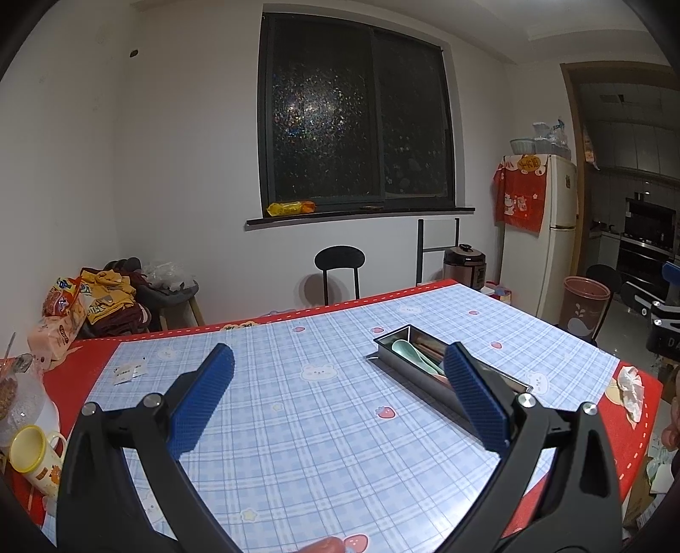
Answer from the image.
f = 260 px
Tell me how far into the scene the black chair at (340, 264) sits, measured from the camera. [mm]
1294
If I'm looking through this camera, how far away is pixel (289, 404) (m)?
0.366
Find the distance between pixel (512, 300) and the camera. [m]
1.755
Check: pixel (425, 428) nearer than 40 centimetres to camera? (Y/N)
Y.
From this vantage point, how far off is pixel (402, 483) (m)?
0.224
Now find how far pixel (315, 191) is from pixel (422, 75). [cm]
125.2
